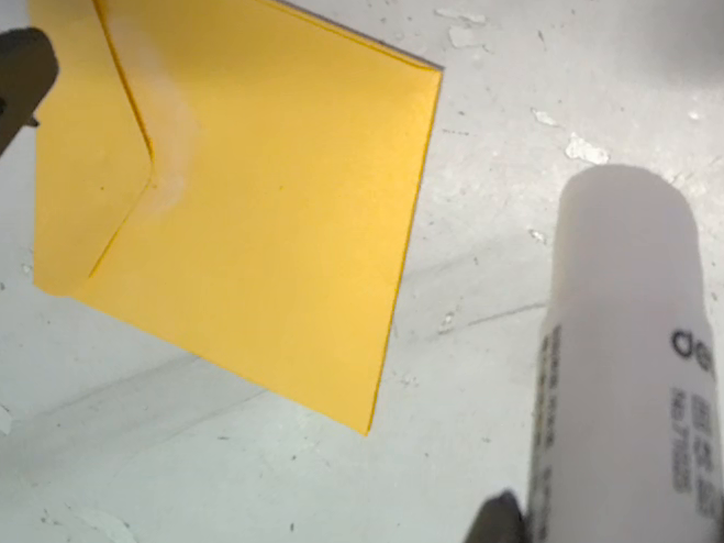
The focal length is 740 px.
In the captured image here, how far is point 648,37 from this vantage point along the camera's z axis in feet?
0.451

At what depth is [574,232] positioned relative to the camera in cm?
10.5

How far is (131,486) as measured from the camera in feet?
1.013

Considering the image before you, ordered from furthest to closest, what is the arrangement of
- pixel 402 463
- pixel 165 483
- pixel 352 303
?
pixel 165 483 → pixel 402 463 → pixel 352 303

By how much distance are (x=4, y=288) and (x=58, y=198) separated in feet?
0.152

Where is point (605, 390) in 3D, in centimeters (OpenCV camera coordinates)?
(2.8, 1.3, 8.7)

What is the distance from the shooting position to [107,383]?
0.936ft

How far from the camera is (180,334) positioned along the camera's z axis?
0.841ft

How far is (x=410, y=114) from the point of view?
6.96 inches

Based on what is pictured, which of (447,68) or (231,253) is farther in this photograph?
(231,253)

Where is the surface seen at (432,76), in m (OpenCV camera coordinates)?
(0.015, -0.041, 0.169)

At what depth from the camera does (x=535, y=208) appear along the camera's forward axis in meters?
0.172

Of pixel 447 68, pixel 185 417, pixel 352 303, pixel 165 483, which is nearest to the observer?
pixel 447 68

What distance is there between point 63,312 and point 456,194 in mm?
147

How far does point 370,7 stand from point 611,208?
0.286 ft

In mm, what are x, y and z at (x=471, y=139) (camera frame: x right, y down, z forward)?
(25, -28, 172)

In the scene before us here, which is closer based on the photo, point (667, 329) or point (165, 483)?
point (667, 329)

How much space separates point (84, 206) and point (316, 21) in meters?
0.101

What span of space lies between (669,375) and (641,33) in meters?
0.079

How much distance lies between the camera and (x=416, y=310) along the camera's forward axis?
206 mm

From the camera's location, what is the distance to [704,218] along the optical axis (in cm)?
15.0

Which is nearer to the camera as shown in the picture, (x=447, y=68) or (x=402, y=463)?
(x=447, y=68)

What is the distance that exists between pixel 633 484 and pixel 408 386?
0.141m
